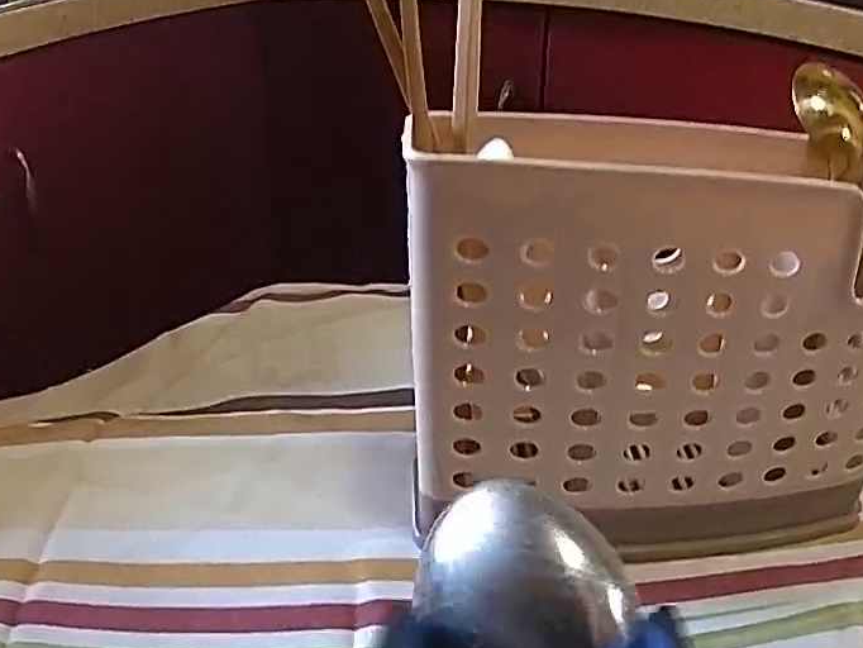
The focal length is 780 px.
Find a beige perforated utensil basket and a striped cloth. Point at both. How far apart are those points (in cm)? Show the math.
Beige perforated utensil basket: at (643, 330), depth ≈ 23.5 cm
Striped cloth: at (80, 594), depth ≈ 24.9 cm
Offset in the image plane ≈ 22.1 cm
Depth offset = 24.9 - 23.5 = 1.4 cm
Total distance = sqrt(offset in the image plane^2 + depth offset^2) = sqrt(22.1^2 + 1.4^2) = 22.1 cm
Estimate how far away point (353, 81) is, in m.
0.789
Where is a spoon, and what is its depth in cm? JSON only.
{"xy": [833, 108], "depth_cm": 26.8}
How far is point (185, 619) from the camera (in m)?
0.247
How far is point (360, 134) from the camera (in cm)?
82.2
